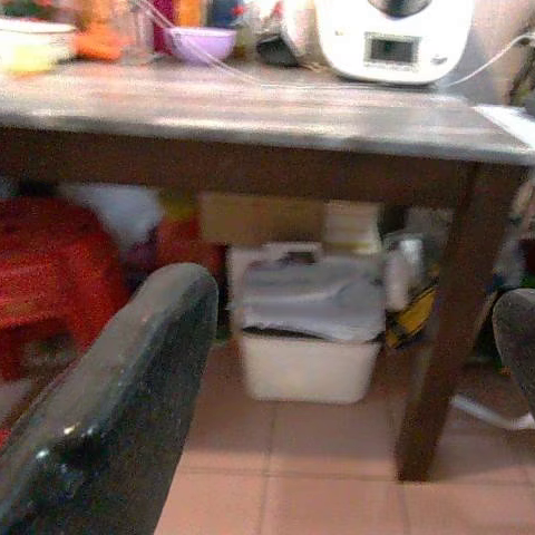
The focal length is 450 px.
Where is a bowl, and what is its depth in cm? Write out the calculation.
Pixel: (194, 45)
Endpoints: (167, 44), (232, 47)
Span in the image = sqrt((232 - 167)^2 + (47 - 44)^2) = 65 px
Actual span: about 13.3 cm
Depth = focal length * actual span / span in the image = 450 * 13.3 / 65 = 92.1 cm
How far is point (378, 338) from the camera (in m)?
0.952
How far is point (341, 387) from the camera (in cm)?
104.0
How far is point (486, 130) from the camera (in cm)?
61.1
